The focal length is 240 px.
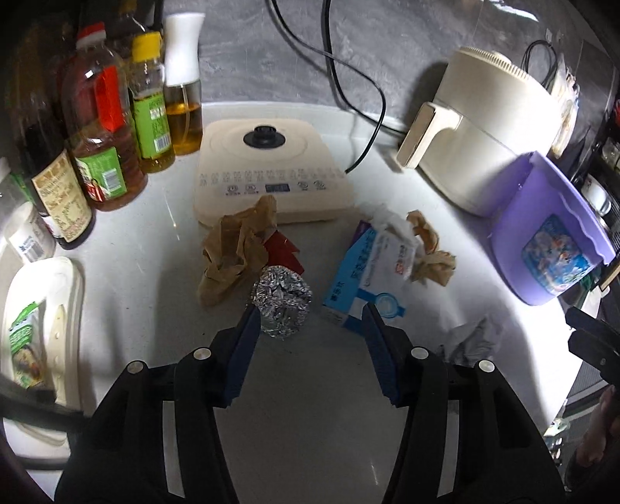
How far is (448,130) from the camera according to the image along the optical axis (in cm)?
29.0

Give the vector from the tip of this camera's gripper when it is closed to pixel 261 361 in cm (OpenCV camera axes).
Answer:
(-3.3, 4.5, 2.3)

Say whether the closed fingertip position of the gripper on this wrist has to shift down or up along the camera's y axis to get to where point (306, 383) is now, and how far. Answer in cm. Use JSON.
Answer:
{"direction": "down", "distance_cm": 6.0}

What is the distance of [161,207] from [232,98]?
0.220m

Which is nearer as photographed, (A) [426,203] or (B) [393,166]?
(A) [426,203]

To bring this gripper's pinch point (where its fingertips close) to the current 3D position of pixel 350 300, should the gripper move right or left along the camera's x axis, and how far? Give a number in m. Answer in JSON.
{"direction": "right", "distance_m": 0.031}

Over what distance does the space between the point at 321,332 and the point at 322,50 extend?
1.276 ft

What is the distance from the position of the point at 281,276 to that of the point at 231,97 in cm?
32.1

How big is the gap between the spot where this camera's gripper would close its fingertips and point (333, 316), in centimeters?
4.6

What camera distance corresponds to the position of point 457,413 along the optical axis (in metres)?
0.139

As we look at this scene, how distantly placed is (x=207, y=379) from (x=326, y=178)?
23.3cm

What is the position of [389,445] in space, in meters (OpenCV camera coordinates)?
(0.059, 0.145, 0.123)

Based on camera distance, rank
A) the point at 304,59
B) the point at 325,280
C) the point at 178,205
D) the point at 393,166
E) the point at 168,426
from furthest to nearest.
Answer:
the point at 393,166, the point at 304,59, the point at 178,205, the point at 325,280, the point at 168,426

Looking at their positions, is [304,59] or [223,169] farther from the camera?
[304,59]

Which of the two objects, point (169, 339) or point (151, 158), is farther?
point (151, 158)

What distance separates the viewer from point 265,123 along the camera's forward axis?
1.070 feet

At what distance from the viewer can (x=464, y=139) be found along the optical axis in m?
0.269

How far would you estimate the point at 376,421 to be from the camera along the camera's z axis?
0.136 meters

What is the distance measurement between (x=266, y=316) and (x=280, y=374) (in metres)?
0.045

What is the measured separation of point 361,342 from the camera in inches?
6.93

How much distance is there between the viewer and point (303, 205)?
0.731ft

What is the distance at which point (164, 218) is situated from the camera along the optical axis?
0.217 meters

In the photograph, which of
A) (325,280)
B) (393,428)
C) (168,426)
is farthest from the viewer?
(325,280)

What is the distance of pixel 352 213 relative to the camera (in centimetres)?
26.9

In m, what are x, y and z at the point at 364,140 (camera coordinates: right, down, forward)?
(0.106, -0.207, 0.414)

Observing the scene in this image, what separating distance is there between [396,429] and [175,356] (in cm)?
17.3

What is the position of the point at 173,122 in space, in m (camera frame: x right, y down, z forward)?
(-0.182, -0.170, 0.249)
